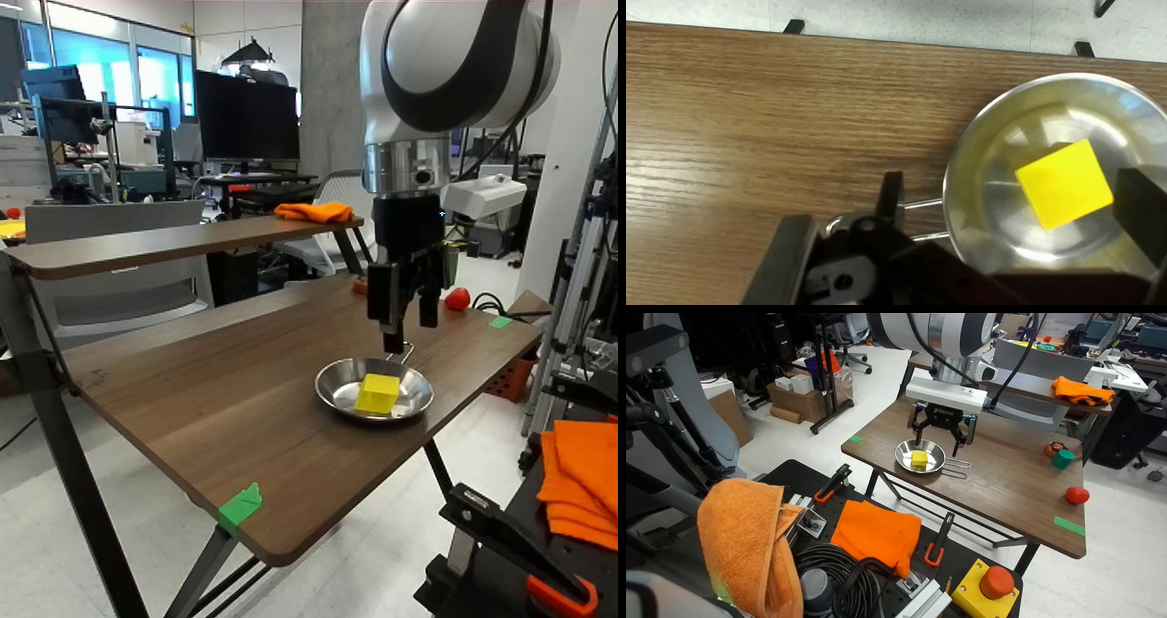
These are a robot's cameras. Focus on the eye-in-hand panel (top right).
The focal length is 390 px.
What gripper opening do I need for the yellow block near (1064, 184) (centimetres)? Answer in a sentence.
The span of the yellow block near (1064, 184) from edge to edge is 4.2 centimetres.

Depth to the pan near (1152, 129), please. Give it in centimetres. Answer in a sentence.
The camera is separated from the pan near (1152, 129) by 22.0 centimetres.

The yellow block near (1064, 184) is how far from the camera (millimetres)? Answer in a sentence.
The yellow block near (1064, 184) appears at a camera distance of 211 millimetres.

